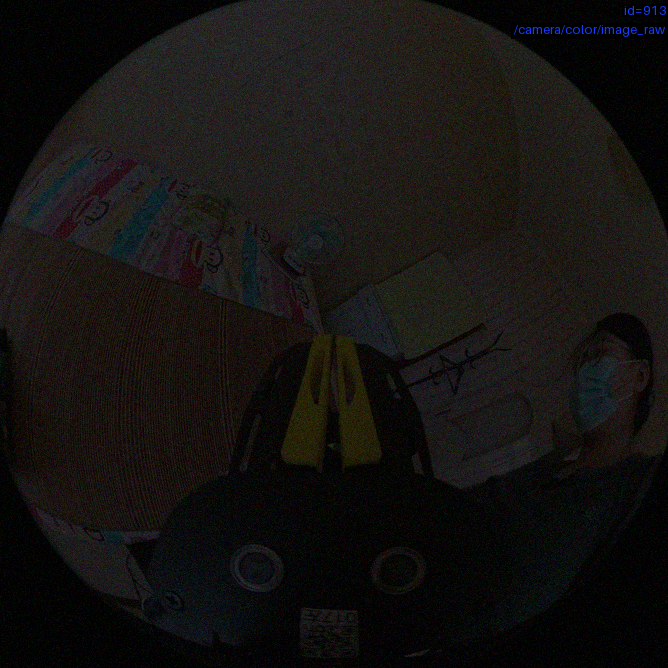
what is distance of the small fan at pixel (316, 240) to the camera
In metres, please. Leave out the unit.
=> 1.41
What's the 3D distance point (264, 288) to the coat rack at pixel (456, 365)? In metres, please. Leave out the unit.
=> 2.27
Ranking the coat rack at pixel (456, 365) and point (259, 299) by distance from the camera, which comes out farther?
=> coat rack at pixel (456, 365)
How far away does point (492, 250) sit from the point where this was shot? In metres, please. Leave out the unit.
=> 2.18
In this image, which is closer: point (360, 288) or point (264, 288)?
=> point (264, 288)
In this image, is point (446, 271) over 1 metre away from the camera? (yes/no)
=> Yes
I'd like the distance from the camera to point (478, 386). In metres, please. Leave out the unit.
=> 2.04
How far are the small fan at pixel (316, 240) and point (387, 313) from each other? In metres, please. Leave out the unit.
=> 1.44
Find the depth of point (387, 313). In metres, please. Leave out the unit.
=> 2.51
